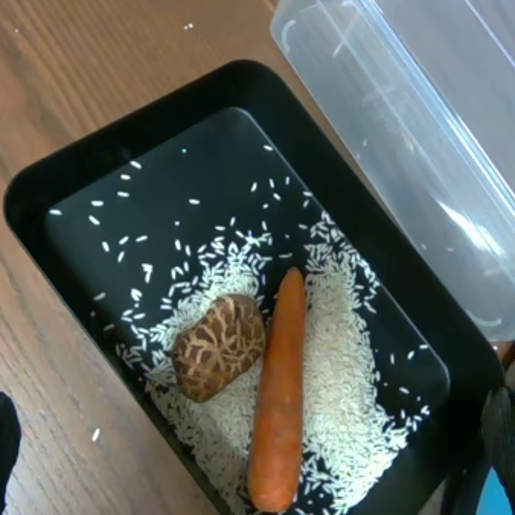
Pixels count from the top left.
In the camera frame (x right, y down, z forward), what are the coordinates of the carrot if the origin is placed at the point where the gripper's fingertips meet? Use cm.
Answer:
1.4, 6.2, 17.3
